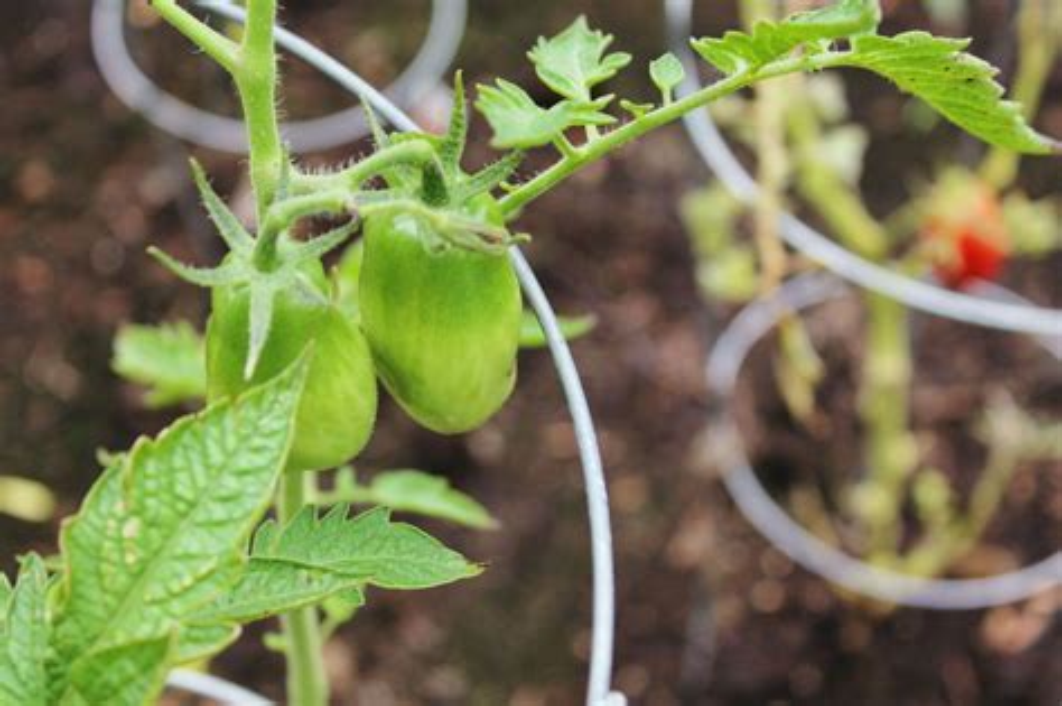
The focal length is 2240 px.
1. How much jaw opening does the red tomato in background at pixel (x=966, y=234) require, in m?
0.039 meters or so.
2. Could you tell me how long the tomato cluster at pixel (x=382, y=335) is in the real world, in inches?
close to 3.0 inches
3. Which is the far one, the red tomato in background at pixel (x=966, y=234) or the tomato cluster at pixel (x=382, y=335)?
The red tomato in background is more distant.
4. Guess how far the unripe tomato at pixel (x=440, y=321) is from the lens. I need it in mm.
Looks like 534 millimeters.
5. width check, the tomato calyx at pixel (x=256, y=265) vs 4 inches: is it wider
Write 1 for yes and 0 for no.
0
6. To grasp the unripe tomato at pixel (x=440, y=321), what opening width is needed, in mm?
I'd estimate 38 millimeters.
